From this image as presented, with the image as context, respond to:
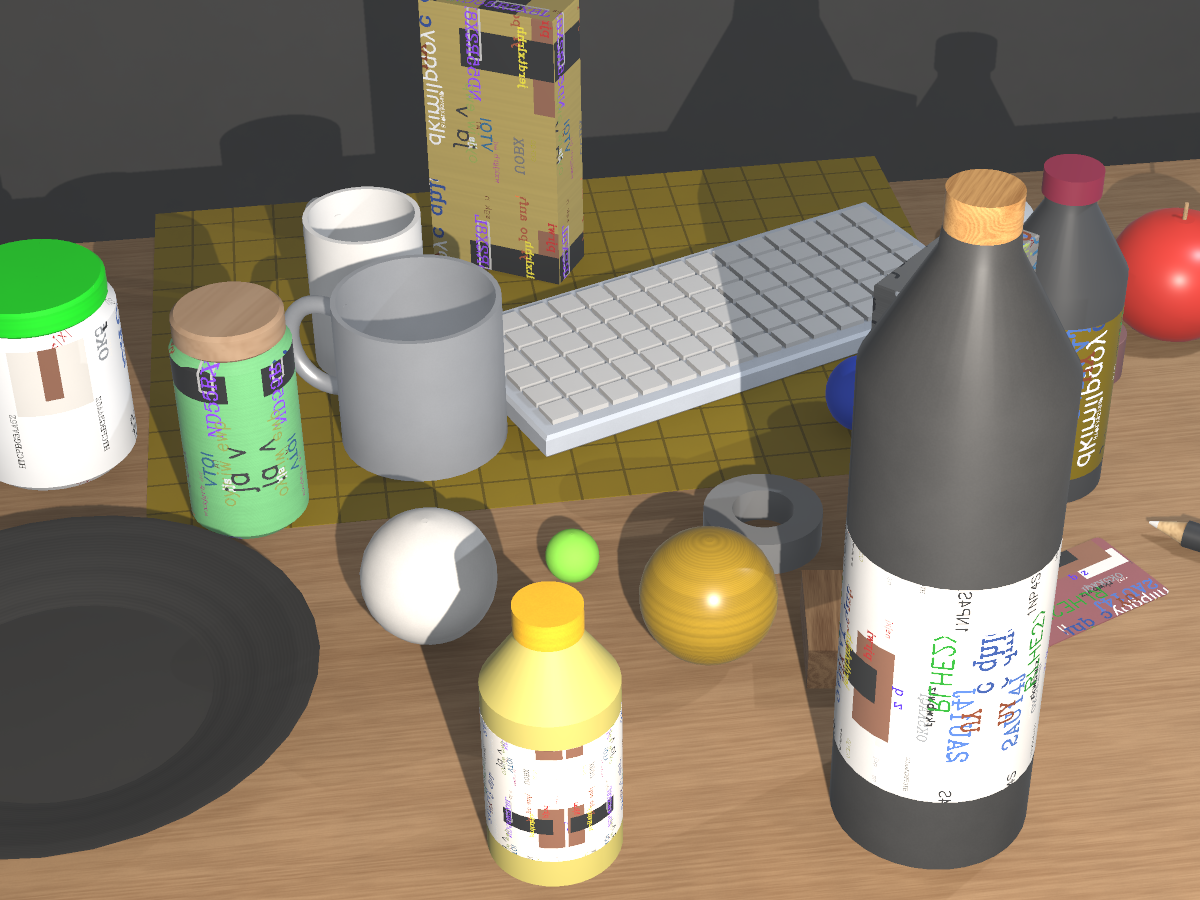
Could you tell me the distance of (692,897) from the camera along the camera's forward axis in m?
0.980

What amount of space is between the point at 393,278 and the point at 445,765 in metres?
0.320

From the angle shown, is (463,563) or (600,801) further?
(463,563)

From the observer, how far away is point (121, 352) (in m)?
1.221

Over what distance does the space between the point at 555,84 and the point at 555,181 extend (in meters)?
0.063

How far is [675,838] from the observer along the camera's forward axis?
1.009m

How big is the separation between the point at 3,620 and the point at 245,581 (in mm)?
121

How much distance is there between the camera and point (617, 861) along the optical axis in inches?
39.28

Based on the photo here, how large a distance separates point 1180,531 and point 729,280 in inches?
12.89

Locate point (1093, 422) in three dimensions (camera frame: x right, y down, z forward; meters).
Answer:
(0.256, -0.014, 1.183)

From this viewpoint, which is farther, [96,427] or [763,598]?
[96,427]

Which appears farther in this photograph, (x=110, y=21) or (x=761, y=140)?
(x=761, y=140)

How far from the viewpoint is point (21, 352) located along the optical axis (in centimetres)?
117.1

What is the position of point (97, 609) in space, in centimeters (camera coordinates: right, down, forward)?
(-25.1, 8.0, 113.8)

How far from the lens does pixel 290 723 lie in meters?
1.042

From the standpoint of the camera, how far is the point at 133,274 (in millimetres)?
1413

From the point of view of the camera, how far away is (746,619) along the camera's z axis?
1.068 metres
